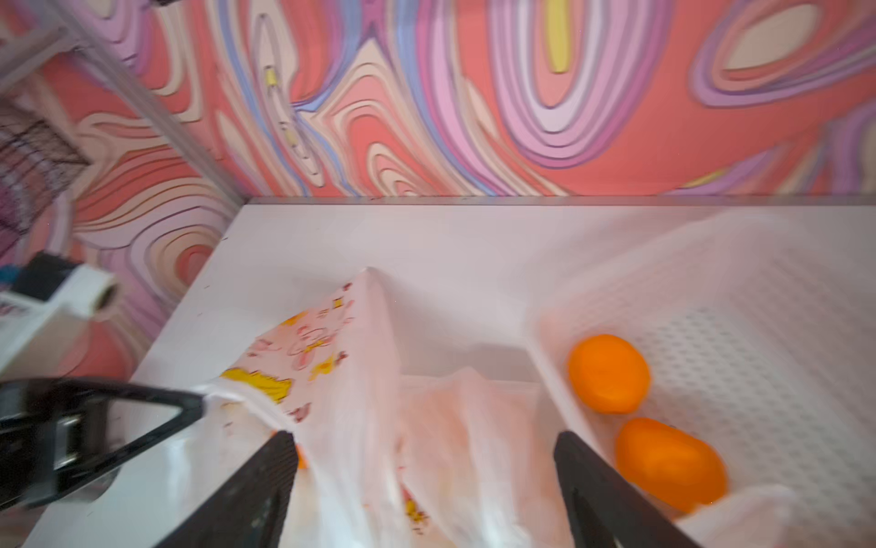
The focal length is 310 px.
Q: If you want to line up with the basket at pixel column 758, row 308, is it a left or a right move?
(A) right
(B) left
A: A
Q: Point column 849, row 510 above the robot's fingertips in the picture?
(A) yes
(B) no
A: B
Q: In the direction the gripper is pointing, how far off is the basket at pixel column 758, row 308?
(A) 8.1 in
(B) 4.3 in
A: A
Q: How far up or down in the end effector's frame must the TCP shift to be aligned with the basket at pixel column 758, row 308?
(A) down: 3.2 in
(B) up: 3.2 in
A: A
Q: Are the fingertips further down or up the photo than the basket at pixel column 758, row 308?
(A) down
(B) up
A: A
